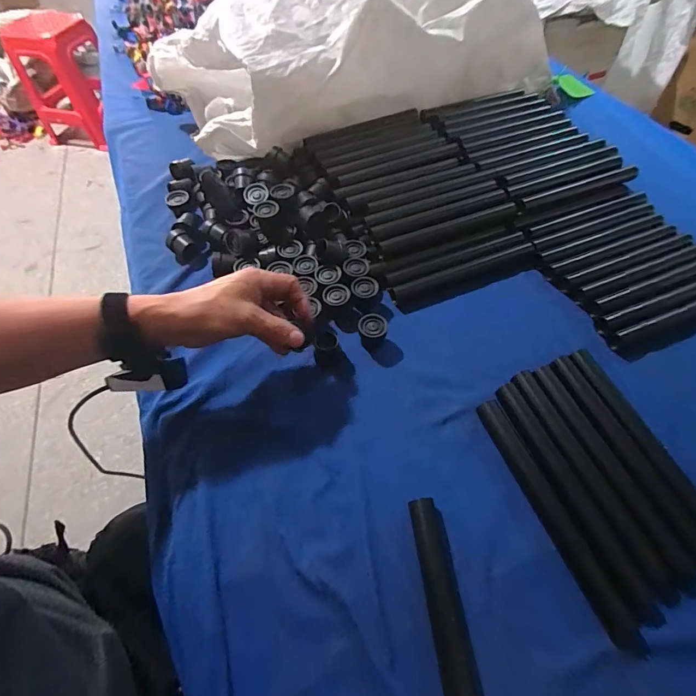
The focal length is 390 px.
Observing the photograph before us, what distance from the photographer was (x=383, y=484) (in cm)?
39.1

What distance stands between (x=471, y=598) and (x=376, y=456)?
0.153 m

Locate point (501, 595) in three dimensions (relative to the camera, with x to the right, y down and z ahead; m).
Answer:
(0.139, 0.223, 0.340)

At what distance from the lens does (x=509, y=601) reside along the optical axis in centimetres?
33.7

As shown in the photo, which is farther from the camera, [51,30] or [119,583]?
[51,30]

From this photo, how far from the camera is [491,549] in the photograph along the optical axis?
35.9cm

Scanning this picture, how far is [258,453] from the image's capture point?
0.418 m

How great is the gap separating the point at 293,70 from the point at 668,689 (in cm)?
82.8

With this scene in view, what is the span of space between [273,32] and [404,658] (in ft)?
2.615

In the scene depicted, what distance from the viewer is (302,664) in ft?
1.032

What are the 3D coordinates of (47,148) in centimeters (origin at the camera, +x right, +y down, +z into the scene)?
(-166.9, -111.0, 222.0)

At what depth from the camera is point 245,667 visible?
0.313m

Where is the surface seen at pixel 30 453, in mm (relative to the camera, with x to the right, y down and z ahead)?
(-983, 330, 1228)

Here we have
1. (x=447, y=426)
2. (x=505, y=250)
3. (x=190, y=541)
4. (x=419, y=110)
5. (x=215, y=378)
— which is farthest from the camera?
(x=419, y=110)

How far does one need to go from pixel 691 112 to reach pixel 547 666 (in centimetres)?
191.2

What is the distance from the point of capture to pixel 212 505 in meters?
0.389

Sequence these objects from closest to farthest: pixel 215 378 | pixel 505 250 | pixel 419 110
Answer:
pixel 215 378 → pixel 505 250 → pixel 419 110

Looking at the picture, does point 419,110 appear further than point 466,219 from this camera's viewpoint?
Yes

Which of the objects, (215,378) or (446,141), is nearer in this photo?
(215,378)

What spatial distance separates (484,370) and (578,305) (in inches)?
6.89

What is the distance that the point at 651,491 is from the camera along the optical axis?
359 mm

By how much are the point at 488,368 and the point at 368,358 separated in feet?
0.484

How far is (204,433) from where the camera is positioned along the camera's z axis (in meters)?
0.430
